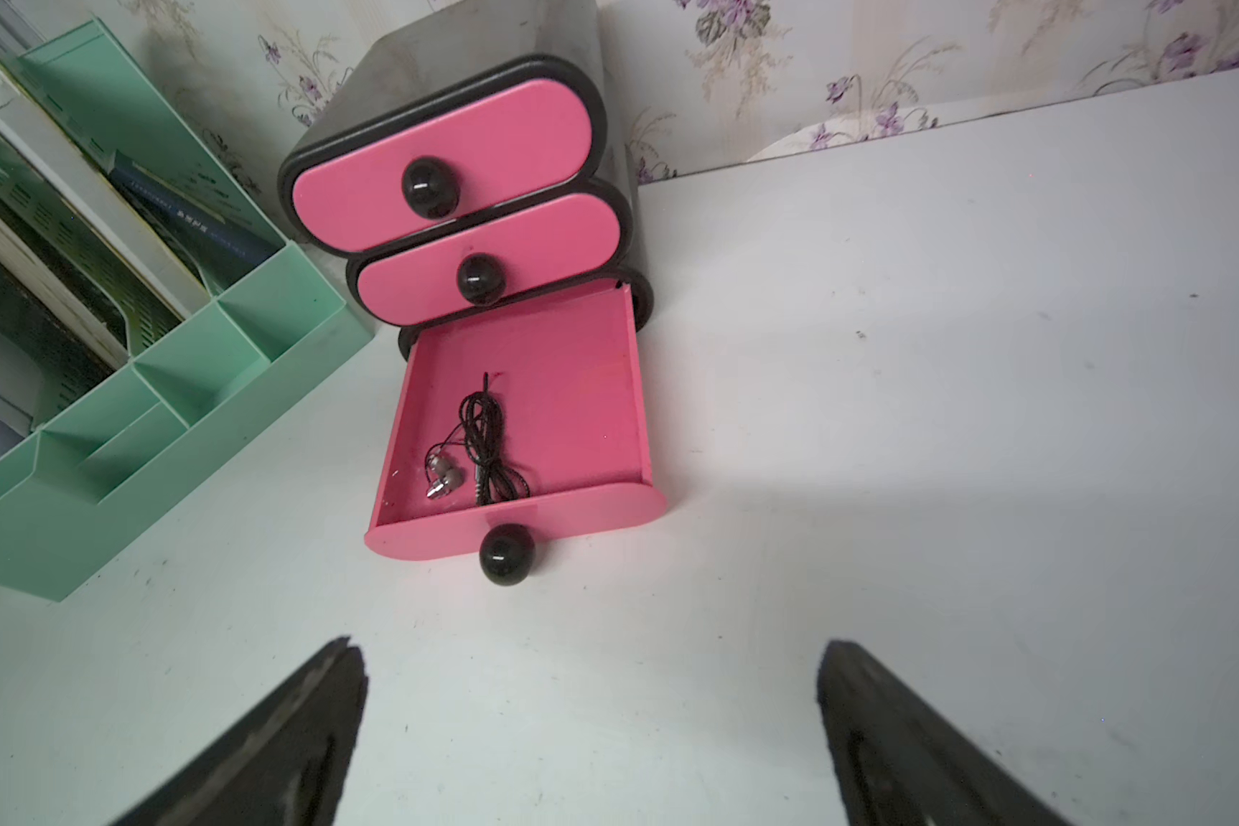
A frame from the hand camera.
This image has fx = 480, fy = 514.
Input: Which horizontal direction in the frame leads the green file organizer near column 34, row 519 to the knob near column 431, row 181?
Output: right
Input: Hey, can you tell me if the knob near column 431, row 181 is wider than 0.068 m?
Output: no
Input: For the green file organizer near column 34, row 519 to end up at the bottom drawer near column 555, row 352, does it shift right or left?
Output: right
